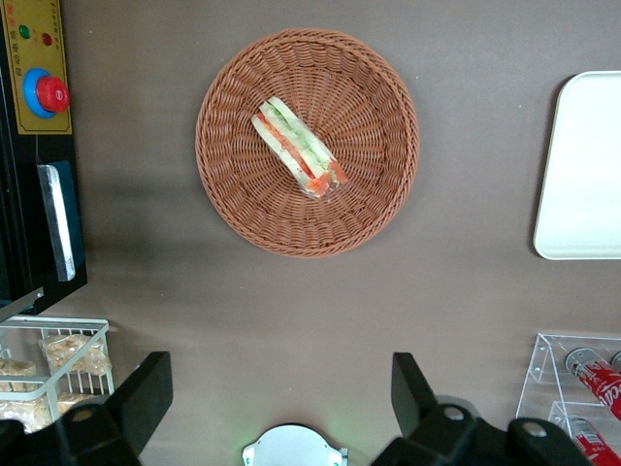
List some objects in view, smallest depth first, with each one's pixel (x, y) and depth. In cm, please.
- wrapped sandwich: [310, 160], 44.0 cm
- black toaster oven: [42, 249], 48.3 cm
- plastic wrapped bread: [35, 416], 50.7 cm
- round wicker basket: [346, 93], 50.7 cm
- red soda can: [589, 441], 53.4 cm
- white rectangular tray: [579, 216], 55.5 cm
- red soda can: [592, 370], 58.6 cm
- plastic wrapped bread: [58, 349], 61.7 cm
- clear plastic bin: [550, 392], 65.3 cm
- plastic wrapped bread: [66, 401], 65.5 cm
- white wire basket: [20, 336], 65.6 cm

